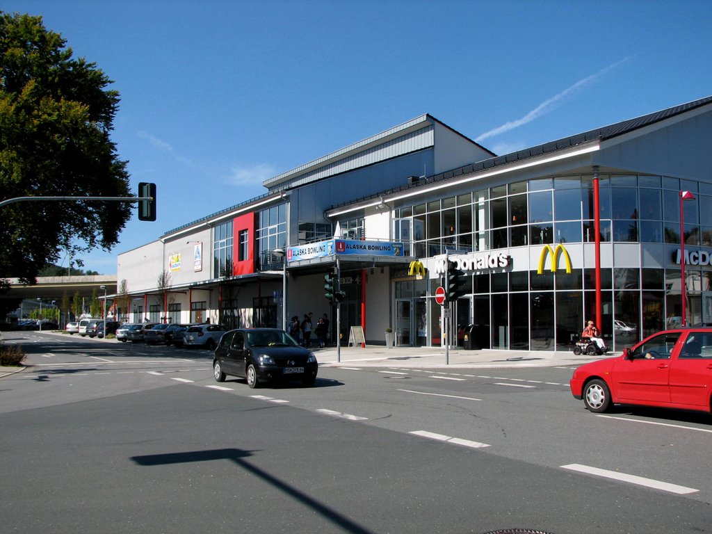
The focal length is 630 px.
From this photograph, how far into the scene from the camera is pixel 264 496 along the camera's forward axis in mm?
5875

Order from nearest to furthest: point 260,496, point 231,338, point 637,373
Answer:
point 260,496, point 637,373, point 231,338

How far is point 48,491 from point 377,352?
2479cm

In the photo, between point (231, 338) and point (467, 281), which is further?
point (467, 281)

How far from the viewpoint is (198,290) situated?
2232 inches

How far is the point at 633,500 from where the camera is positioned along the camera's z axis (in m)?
5.70

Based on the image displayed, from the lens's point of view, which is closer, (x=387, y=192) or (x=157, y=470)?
(x=157, y=470)

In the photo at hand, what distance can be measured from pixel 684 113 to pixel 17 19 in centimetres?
3249

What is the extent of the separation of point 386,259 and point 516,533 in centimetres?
2898

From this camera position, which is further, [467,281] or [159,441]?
[467,281]

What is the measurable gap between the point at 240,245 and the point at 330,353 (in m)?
19.5

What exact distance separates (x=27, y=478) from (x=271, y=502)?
284 centimetres

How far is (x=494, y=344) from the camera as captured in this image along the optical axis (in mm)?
29547

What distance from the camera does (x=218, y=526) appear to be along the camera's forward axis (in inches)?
198

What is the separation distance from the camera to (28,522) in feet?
17.0

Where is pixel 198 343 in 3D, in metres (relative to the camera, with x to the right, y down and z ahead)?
(-9.22, 4.50, 37.16)

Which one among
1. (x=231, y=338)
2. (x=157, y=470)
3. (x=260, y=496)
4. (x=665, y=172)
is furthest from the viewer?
(x=665, y=172)

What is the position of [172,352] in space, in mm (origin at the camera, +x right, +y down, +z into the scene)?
(-10276, 4777, 35594)

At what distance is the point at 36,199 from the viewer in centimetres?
1812

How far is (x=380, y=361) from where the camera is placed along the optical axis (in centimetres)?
2608

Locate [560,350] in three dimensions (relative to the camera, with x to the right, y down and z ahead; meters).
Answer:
(8.78, 3.59, 27.20)

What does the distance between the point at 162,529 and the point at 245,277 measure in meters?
37.8

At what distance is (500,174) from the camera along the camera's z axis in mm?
29641
